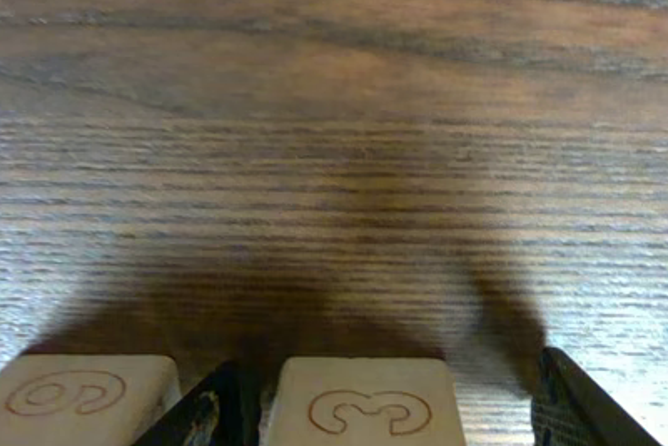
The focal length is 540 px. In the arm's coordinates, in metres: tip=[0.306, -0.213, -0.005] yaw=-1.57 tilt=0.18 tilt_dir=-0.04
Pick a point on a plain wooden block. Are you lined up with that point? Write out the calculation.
Plain wooden block: at (366, 436)
Spot straight below the gripper: (370, 389)
Gap right in the picture ~ -0.001 m
Gap up in the picture ~ 0.003 m
Picture right, in the arm's axes = (cos(yaw), sin(yaw)) = (cos(-1.57), sin(-1.57)) = (0.001, -1.000)
Picture up, in the arm's axes = (-sin(yaw), cos(yaw)) = (1.000, 0.001)
Move = gap right * picture right + gap up * picture up = -0.001 * (0.001, -1.000) + 0.003 * (1.000, 0.001) = (0.003, 0.001) m
Target = tip + move = (0.306, -0.213) + (0.003, 0.001) = (0.309, -0.212) m
Length of the move = sqrt(0.003**2 + 0.001**2) = 0.003 m
Lined up (within 0.02 m)? 0.003 < 0.02, so yes
